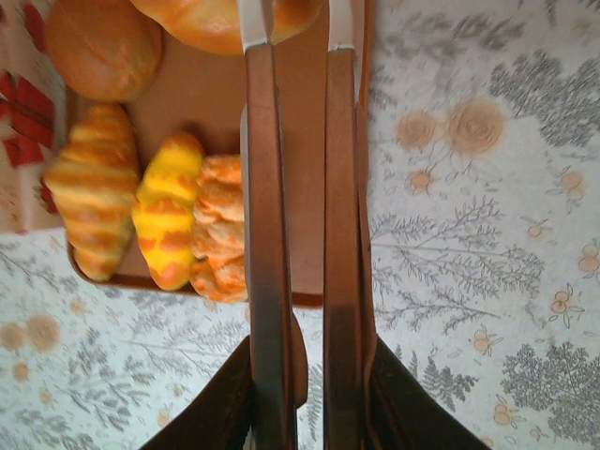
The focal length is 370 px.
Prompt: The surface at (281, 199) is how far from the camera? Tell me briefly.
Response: The surface at (281, 199) sits about 7.7 cm away.

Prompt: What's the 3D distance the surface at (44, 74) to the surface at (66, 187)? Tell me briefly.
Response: They're about 12.2 cm apart.

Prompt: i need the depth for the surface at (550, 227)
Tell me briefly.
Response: 26.1 cm or so.

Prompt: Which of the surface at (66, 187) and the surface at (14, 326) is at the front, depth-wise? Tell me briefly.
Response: The surface at (66, 187) is the nearer one.

